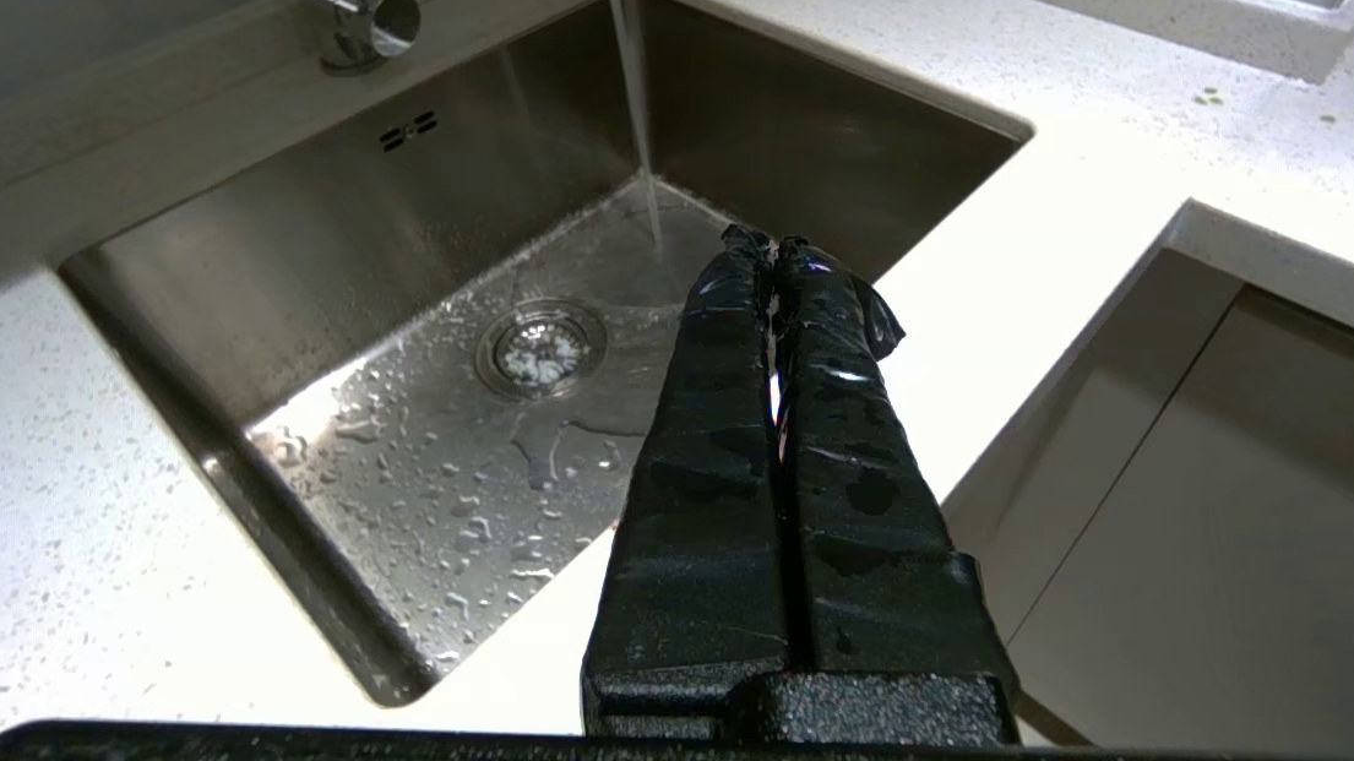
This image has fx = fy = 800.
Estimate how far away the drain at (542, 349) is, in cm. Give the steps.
Real size ≈ 11.2 cm
Edges: (476, 349), (604, 349)
Size in the image = 604 - 476 = 128 px
Distance = focal length * real size / size in the image = 800 * 11.2 / 128 = 70.0 cm
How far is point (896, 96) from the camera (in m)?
0.589
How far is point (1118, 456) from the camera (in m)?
0.639
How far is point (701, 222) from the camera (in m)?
0.804
